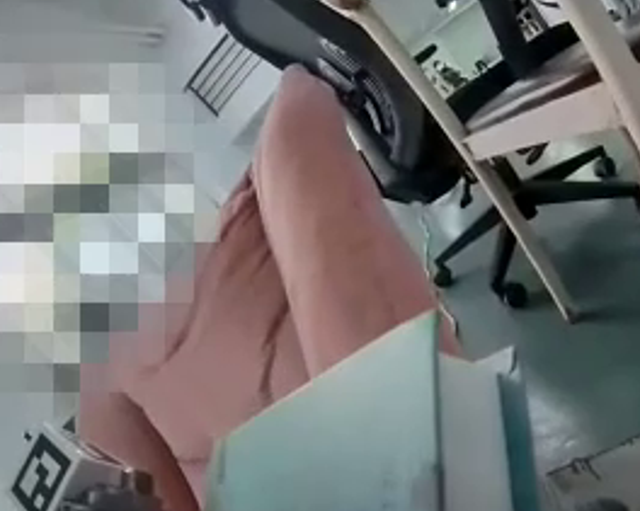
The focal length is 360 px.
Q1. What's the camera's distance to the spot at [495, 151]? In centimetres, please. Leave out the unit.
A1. 46.9

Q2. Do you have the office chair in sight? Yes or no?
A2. Yes

